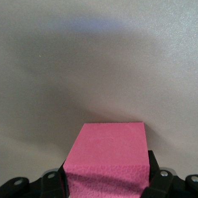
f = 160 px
Query: How far apart are the jaw tips and the red cube at (x=108, y=158)? Tell me briefly.
Result: Around 4.9 centimetres to the red cube at (x=108, y=158).
